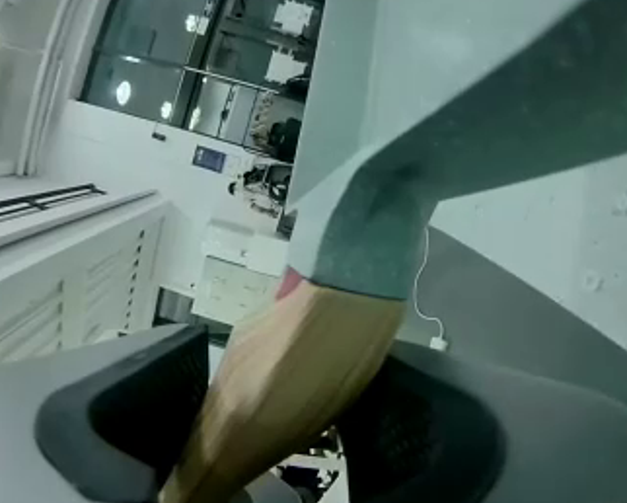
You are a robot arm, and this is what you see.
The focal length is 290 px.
How far does the spot at pixel column 199, row 131 lie from the point of view of this shot? (in metres) Roughly is fine. Digits only.
3.6

Give me the depth of the spot at pixel column 74, row 22. (in metres) Roughly is fine. Digits only.
2.6

Tell me how far into the scene the spot at pixel column 139, row 55 sits, measured from the camera. (in metres) Roughly is fine. Digits only.
3.2

The spot at pixel column 246, row 229: less than 10 m from camera? (Y/N)
Y

I'd like the distance from the camera to the spot at pixel column 108, row 22. (in metres) Roughly is fine. Digits only.
2.9

How far is the spot at pixel column 24, row 61 from where the picture was taken? (in metres) Roughly is fine. Digits only.
2.3

Next, the distance between the spot at pixel column 184, row 234 and the spot at pixel column 139, row 55. (in metres) Roughly is fine. Digits only.
2.8

